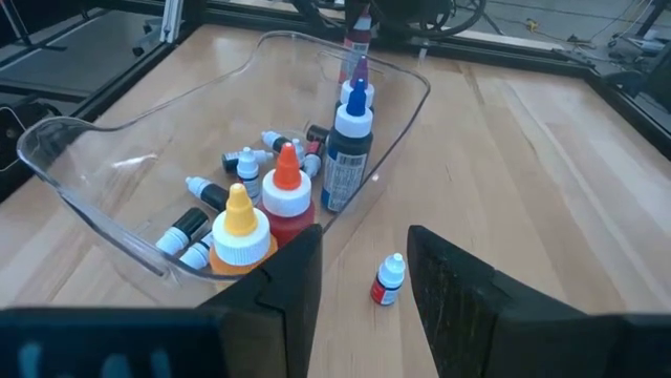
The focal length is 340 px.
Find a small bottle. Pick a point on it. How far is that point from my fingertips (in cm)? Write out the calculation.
Where the fingertips would meet: at (368, 246), depth: about 10.9 cm
Small bottle: at (390, 276), depth: about 22.7 cm
Ahead = object depth - fingertip depth = 22.7 - 10.9 = 11.8 cm
Right of the fingertips: about 2.6 cm
Down from the fingertips: about 4.0 cm
Total distance = sqrt(ahead^2 + right^2 + down^2) = sqrt(11.8^2 + 2.6^2 + 4.0^2) = 12.7 cm
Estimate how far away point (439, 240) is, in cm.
9.3
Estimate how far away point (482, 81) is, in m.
0.564
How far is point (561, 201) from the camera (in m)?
0.357
